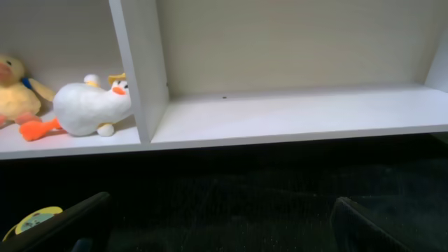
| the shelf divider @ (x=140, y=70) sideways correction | 110 mm to the left. |
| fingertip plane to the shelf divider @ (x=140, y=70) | 219 mm. |
